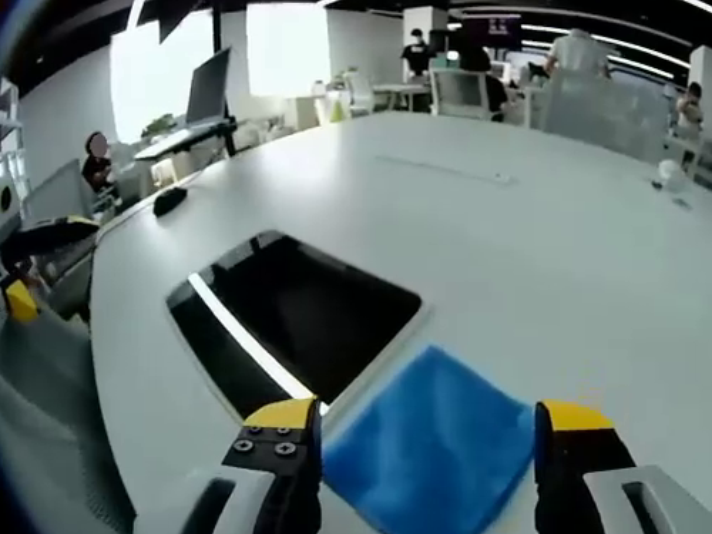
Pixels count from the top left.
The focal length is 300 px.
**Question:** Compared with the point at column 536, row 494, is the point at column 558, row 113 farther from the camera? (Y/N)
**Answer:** Y

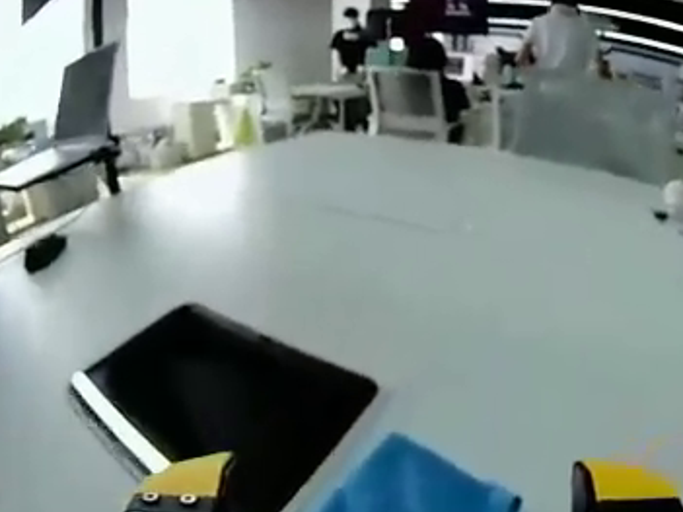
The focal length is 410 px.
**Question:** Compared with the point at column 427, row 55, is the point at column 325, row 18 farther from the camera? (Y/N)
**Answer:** Y

